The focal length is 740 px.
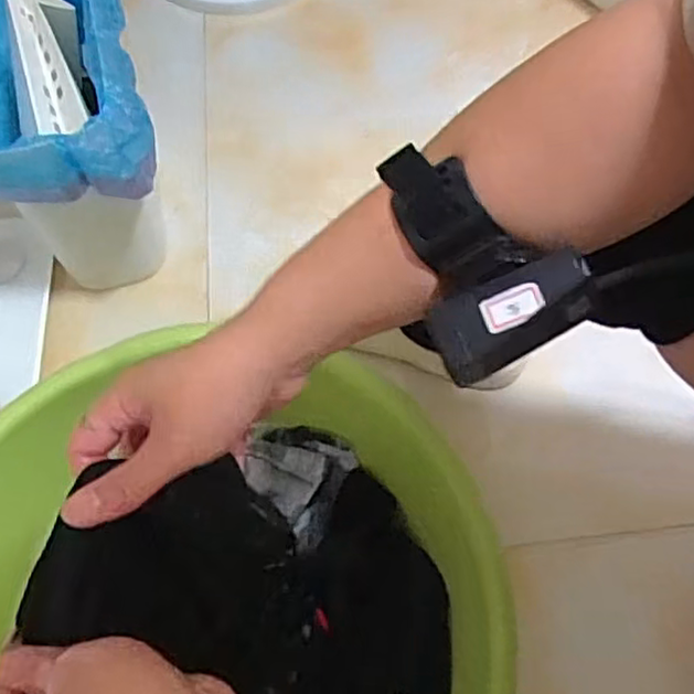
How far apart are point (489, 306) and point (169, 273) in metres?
0.607

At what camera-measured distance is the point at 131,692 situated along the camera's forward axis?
1.005ft

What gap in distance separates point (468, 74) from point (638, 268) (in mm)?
713

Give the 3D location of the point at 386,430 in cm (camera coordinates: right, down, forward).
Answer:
(3.5, 7.0, 64.7)

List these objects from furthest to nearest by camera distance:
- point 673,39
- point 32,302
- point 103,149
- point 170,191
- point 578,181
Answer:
point 170,191 → point 32,302 → point 103,149 → point 578,181 → point 673,39

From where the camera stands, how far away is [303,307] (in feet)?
1.087

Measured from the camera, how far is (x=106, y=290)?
835 millimetres

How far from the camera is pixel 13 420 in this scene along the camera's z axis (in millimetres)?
611

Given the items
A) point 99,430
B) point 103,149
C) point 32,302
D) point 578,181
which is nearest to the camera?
point 578,181

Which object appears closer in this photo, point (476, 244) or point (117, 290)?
point (476, 244)

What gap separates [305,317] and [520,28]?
79.9 centimetres

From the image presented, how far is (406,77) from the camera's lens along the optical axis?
0.931m

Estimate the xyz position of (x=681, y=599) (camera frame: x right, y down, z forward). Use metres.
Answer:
(0.311, 0.231, 0.708)

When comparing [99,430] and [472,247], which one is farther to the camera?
[99,430]

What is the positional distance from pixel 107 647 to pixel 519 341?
0.217m

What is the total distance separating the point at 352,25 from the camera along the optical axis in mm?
963

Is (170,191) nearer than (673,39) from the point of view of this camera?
No

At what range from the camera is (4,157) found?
590 millimetres

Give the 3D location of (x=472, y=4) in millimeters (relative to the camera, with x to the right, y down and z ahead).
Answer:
(176, -479, 983)

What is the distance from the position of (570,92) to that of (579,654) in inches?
22.87

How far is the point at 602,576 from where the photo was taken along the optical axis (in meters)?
0.725

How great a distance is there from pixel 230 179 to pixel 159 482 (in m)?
0.552

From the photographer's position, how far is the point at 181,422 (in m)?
0.348
